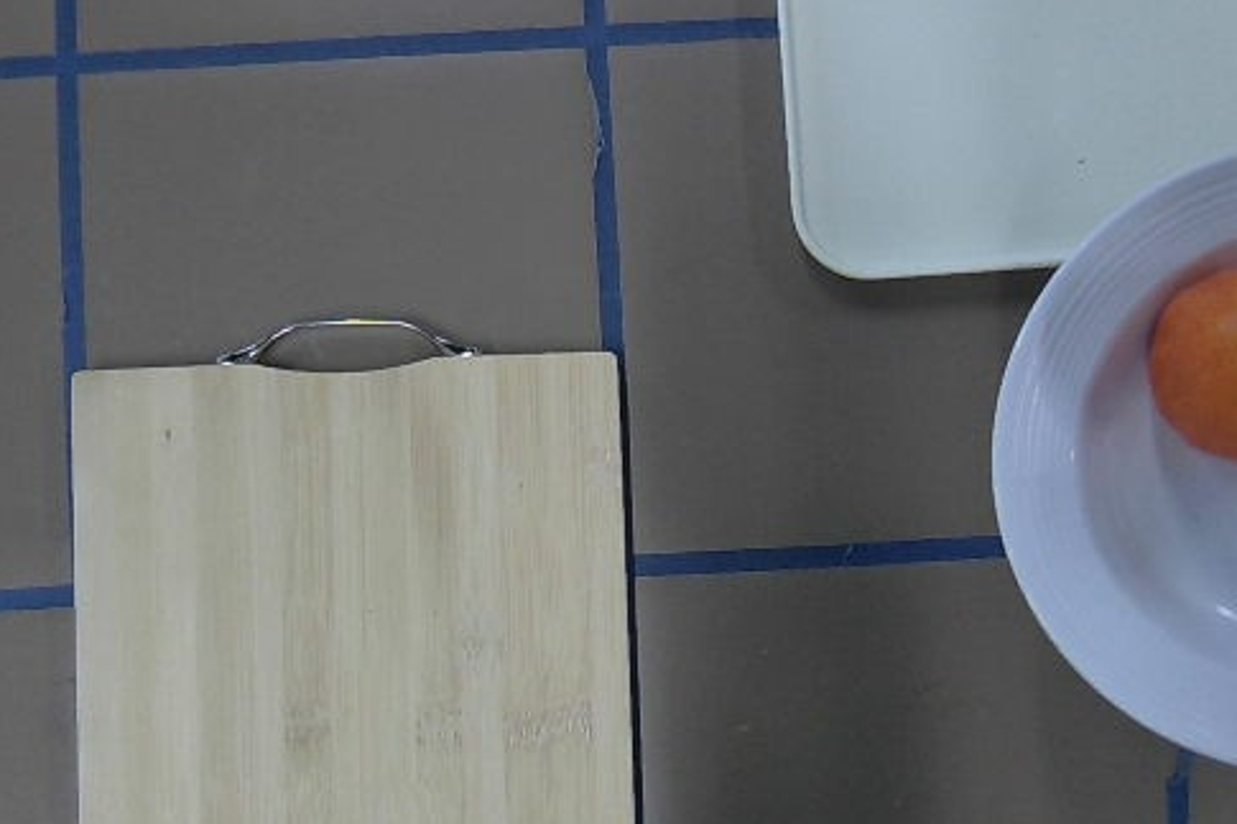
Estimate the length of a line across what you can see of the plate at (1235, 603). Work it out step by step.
True size ≈ 21.9 cm
Edges: (1206, 164), (1206, 756)
Apparent size = 756 − 164 = 592 px
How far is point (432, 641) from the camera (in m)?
0.533
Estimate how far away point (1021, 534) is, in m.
0.447
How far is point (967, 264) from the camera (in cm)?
53.0
